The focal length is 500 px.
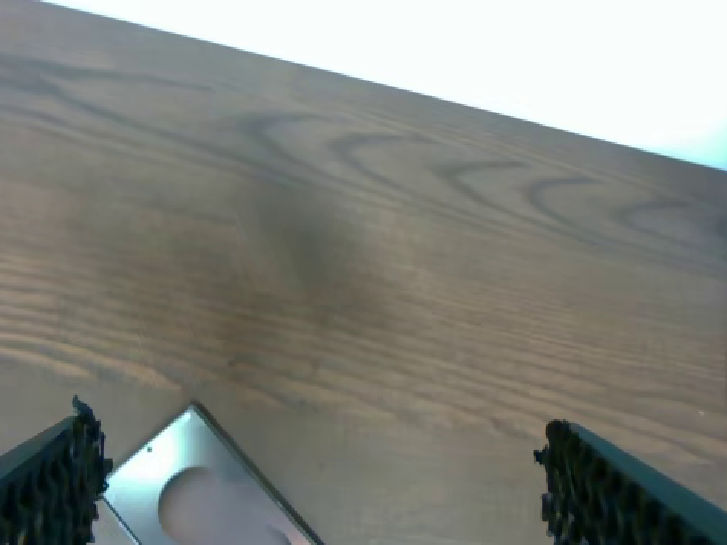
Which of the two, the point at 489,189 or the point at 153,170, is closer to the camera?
the point at 153,170

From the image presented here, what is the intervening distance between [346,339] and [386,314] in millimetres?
42

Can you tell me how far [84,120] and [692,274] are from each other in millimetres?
612

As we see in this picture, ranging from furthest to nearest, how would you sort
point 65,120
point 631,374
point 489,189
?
point 489,189 → point 631,374 → point 65,120

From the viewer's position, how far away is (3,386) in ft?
1.04

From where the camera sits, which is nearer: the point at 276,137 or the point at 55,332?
the point at 55,332

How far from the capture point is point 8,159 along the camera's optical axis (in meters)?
0.39

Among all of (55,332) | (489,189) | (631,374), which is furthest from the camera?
(489,189)

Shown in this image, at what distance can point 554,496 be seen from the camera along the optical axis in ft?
0.31

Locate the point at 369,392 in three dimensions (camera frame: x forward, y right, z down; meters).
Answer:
(0.383, 0.004, 0.092)

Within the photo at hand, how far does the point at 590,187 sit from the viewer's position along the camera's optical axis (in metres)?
0.55

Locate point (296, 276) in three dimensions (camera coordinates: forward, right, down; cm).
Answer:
(40.9, -5.6, 0.3)

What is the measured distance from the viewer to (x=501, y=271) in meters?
0.47

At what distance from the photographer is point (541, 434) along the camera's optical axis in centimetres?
40.7

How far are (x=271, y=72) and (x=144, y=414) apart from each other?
349 millimetres

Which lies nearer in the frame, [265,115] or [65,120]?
[65,120]

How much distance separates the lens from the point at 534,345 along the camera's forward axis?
443mm

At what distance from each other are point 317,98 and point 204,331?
0.27m

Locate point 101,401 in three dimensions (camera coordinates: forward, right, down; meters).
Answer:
(0.328, -0.179, 0.088)

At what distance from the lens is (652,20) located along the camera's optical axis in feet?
1.53

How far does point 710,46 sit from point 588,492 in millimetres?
559

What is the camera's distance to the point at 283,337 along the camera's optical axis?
383 millimetres

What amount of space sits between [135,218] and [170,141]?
0.08 metres
